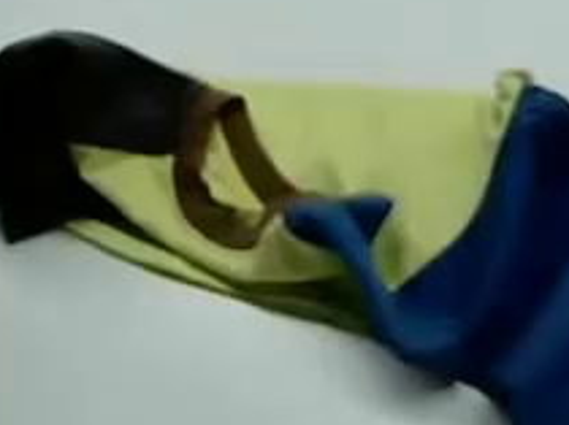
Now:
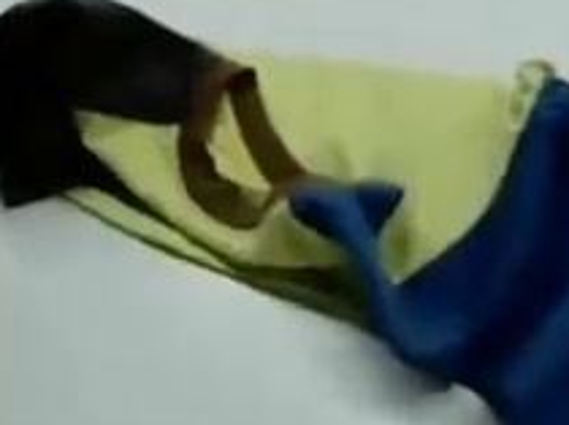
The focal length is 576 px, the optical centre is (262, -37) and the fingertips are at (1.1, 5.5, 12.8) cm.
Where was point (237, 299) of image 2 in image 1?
[238, 316]
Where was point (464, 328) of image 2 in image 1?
[458, 330]
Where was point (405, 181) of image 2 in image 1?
[394, 193]
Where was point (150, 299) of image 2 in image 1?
[150, 320]
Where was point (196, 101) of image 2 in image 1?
[188, 130]
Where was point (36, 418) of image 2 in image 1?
out of view
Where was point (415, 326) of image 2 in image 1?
[413, 327]
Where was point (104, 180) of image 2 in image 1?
[103, 210]
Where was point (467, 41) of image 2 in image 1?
[448, 56]
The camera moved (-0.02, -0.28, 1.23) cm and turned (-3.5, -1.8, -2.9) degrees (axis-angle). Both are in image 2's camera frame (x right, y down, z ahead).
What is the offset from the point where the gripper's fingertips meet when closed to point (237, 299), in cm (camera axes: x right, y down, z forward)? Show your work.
Match in image 1: (238, 316)
Lens distortion: too large to triangulate
Estimated depth ~ 22.4 cm
Right of the camera ~ -1.1 cm
Down from the camera ~ 14.9 cm
From the fingertips = (right, down, depth) - fingertips = (-1.1, 14.9, 22.4) - (1.1, 5.5, 12.8) = (-2.2, 9.4, 9.6) cm
Between the fingers? no
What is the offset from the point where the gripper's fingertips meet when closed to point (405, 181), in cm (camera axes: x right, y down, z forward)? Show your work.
Match in image 1: (394, 193)
Lens distortion: too large to triangulate
Estimated depth ~ 25.3 cm
Right of the camera ~ 6.8 cm
Down from the camera ~ 10.3 cm
From the fingertips = (right, down, depth) - fingertips = (6.8, 10.3, 25.3) - (1.1, 5.5, 12.8) = (5.7, 4.8, 12.5) cm
Between the fingers? no
